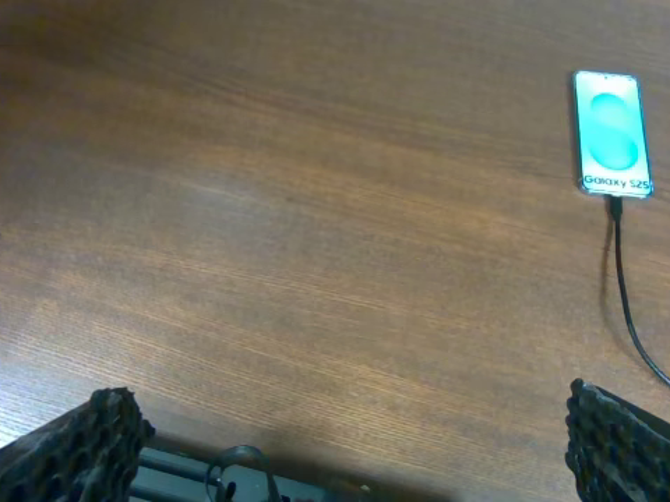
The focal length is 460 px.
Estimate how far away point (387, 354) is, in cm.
38.7
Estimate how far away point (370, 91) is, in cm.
47.8
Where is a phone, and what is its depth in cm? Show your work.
Location: (614, 165)
Endpoints: (578, 136), (644, 132)
Size in the image = √((644 - 578)² + (136 - 132)²) = 66 px
Physical size ≈ 7.1 cm
Distance = focal length × physical size / size in the image = 460 × 7.1 / 66 = 49.5 cm
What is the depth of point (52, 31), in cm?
48.4
